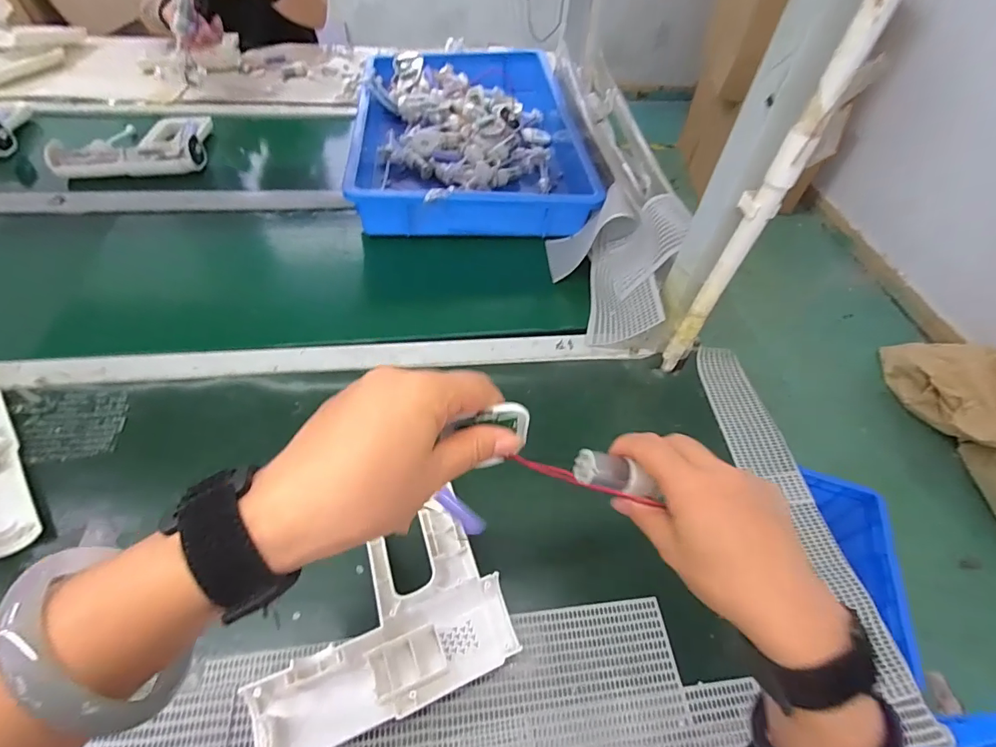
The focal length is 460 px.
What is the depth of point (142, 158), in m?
0.780
